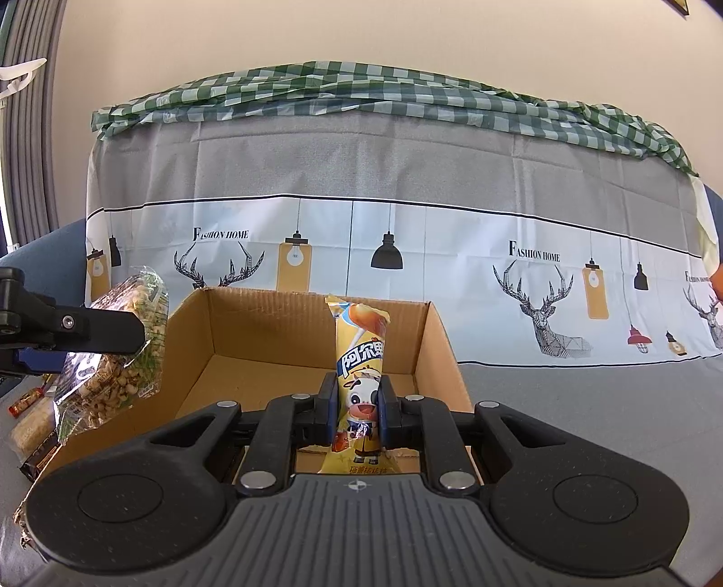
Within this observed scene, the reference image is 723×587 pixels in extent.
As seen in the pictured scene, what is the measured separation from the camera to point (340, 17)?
1.969 ft

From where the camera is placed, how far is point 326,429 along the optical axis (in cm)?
9.3

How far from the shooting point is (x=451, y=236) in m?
0.604

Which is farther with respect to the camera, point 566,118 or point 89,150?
point 89,150

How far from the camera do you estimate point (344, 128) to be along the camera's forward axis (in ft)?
1.882

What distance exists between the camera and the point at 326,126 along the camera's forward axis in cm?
57.1

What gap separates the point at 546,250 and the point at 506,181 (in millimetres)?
161

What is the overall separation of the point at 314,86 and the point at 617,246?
73.8 centimetres

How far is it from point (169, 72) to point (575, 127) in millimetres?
1017

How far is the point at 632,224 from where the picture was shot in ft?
1.973

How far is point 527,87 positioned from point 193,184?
823 millimetres

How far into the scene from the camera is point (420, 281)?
60.7 centimetres

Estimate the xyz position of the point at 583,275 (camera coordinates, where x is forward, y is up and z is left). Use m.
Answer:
(0.597, 0.058, -0.473)

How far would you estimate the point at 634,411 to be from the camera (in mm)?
368

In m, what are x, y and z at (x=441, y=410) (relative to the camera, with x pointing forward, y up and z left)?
(0.089, -0.030, -0.023)

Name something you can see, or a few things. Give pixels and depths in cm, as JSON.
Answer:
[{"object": "deer-print cloth", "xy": [452, 252], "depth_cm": 60.5}, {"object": "cartoon cow", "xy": [359, 374], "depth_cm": 12.8}]

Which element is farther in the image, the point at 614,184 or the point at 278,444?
the point at 614,184

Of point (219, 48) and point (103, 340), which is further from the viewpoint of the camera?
point (219, 48)
